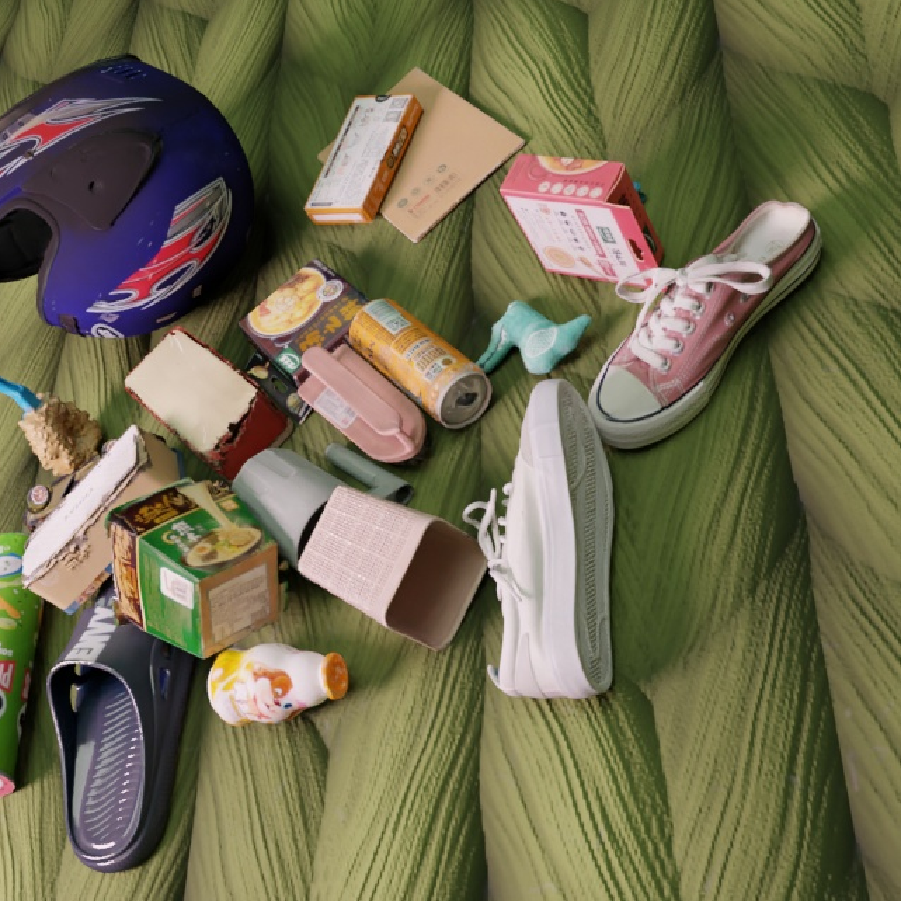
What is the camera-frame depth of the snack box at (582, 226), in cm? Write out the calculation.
Opposite edges: (513, 161), (659, 263)
Physical size across the line of sight ≈ 14.9 cm
Apparent size = √((659 − 513)² + (263 − 161)²) = 178 px
Focal length ≈ 1290 px
Distance = focal length × physical size / apparent size = 1290 × 14.9 / 178 = 108.0 cm
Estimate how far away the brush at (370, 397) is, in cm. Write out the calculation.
Opposite edges: (303, 353), (419, 454)
Physical size across the line of sight ≈ 13.4 cm
Apparent size = √((419 − 303)² + (454 − 353)²) = 154 px
Distance = focal length × physical size / apparent size = 1290 × 13.4 / 154 = 112.2 cm
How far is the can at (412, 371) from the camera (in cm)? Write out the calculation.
Opposite edges: (355, 315), (483, 414)
Physical size across the line of sight ≈ 14.2 cm
Apparent size = √((483 − 355)² + (414 − 315)²) = 162 px
Distance = focal length × physical size / apparent size = 1290 × 14.2 / 162 = 113.1 cm
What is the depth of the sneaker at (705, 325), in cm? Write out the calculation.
Opposite edges: (798, 203), (606, 444)
Physical size across the line of sight ≈ 23.8 cm
Apparent size = √((798 − 606)² + (444 − 203)²) = 308 px
Distance = focal length × physical size / apparent size = 1290 × 23.8 / 308 = 99.7 cm
